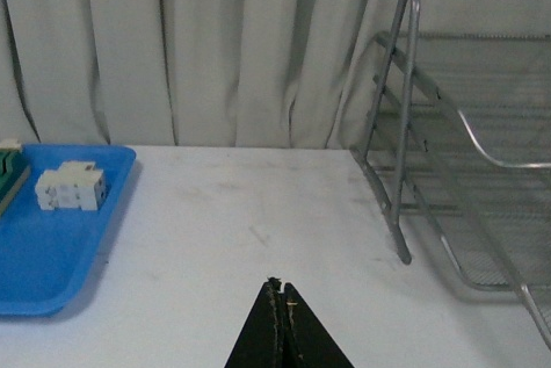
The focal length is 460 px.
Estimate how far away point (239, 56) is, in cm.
63.8
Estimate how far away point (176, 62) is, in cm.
64.0
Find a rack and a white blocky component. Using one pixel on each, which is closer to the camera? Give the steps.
Rack: pixel (457, 118), depth ≈ 40.0 cm
White blocky component: pixel (73, 186), depth ≈ 55.8 cm
Depths: 40.0 < 55.8
Answer: rack
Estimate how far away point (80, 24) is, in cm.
60.8
